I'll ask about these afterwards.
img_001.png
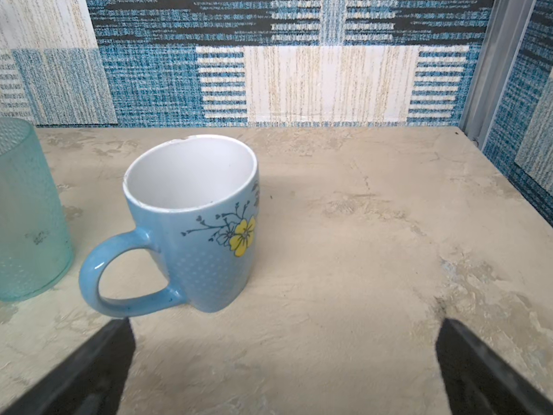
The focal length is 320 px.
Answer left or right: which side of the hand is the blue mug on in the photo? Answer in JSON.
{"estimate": "left"}

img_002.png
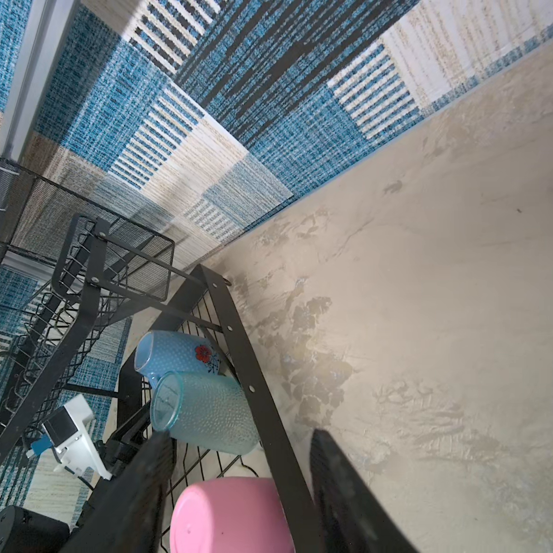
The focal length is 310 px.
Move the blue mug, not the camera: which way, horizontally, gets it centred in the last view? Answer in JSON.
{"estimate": "right"}

